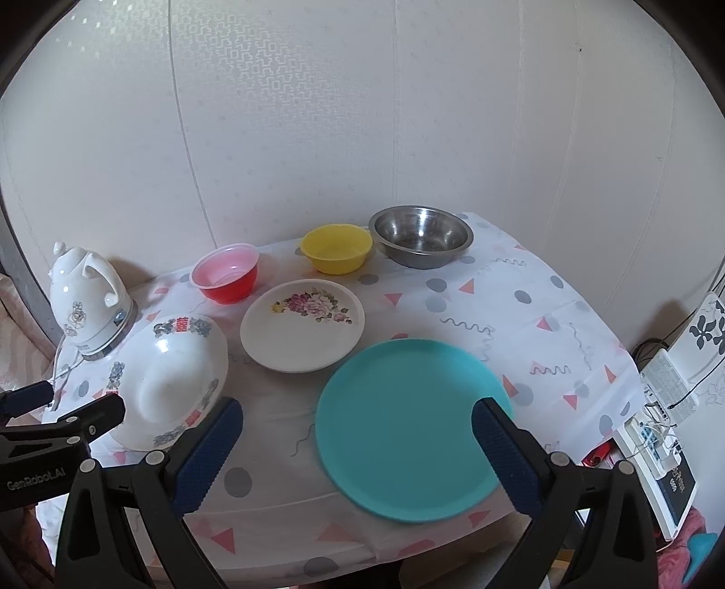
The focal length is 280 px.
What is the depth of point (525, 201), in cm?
68.8
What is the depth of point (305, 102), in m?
0.372
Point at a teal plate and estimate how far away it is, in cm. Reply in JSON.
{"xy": [410, 431], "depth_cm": 25.5}
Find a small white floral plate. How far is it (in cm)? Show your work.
Position in the image: (302, 331)
Endpoints: (242, 345), (362, 307)
Size in pixels = sqrt((362 - 242)^2 + (345 - 307)^2) = 126 px
Real size ≈ 15.4 cm
Depth = focal length * real size / size in pixels = 280 * 15.4 / 126 = 34.2 cm
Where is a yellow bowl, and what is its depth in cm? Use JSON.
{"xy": [336, 248], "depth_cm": 48.0}
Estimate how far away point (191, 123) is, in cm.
32.3
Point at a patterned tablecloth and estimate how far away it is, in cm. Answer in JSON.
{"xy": [521, 317], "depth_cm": 35.1}
